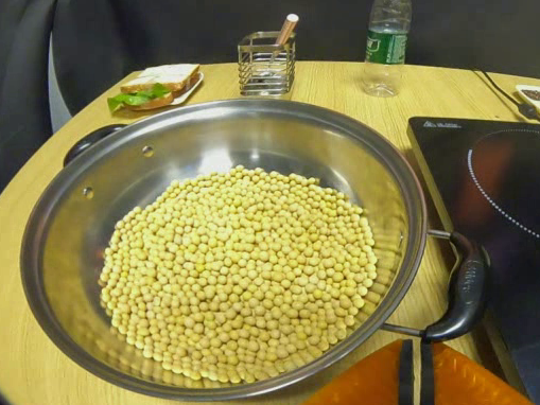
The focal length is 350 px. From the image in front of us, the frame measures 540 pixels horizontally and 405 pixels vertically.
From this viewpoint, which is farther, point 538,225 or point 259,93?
point 259,93

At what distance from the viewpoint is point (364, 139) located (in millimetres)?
252

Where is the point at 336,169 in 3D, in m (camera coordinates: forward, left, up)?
(0.281, -0.056, 0.032)

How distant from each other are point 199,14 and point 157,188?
23.93 inches

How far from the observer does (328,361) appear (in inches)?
4.88

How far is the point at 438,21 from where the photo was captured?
58.9 centimetres

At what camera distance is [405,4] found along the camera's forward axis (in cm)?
38.7

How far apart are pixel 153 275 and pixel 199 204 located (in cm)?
8.4

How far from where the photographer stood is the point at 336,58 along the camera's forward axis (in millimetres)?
715

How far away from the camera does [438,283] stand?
0.212m

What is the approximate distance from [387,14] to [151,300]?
1.584 feet

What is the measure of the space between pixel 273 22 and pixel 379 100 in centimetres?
38.8

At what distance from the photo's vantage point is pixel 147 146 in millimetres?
311

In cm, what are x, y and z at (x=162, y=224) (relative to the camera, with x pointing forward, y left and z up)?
(27.7, 9.2, -2.1)

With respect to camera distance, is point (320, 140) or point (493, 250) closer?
point (493, 250)

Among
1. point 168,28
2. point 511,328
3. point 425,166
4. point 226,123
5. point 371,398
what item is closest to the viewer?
point 371,398

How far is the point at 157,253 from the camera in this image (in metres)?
0.253

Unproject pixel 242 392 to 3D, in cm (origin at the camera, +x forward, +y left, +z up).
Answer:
(11.6, 2.0, -8.3)

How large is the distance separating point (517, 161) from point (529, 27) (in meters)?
0.635

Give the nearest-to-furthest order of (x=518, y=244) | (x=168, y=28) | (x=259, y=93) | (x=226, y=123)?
(x=518, y=244) < (x=226, y=123) < (x=259, y=93) < (x=168, y=28)

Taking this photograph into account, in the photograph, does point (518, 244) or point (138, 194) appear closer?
point (518, 244)

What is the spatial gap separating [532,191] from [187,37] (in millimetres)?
816

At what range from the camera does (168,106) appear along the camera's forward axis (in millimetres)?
497
